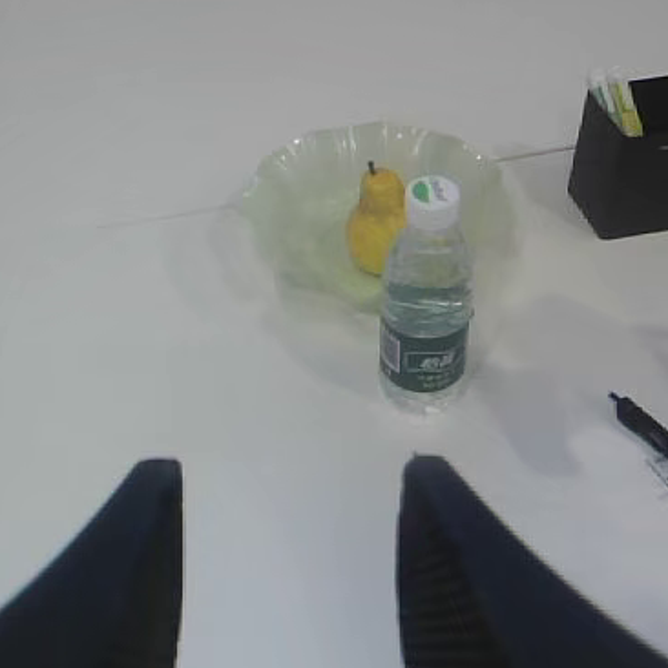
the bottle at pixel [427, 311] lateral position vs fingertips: Right 91 mm
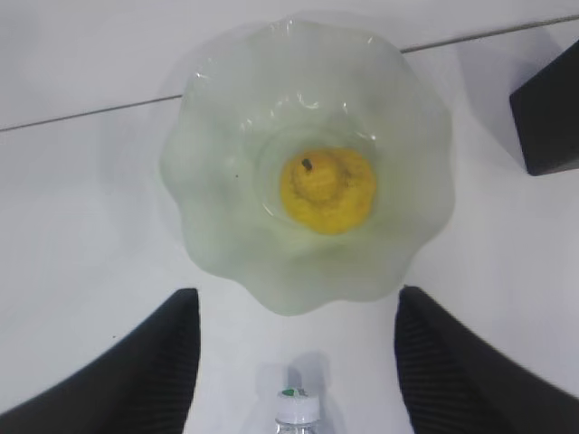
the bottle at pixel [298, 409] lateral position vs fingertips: Right 4 mm
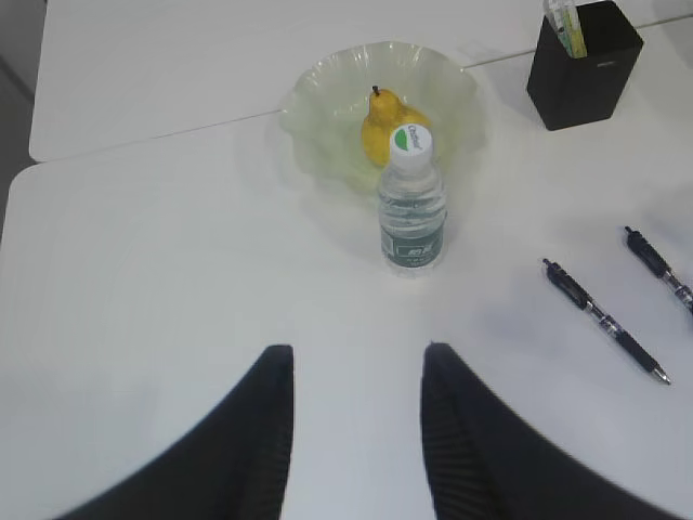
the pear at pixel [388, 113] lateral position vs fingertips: Right 36 mm
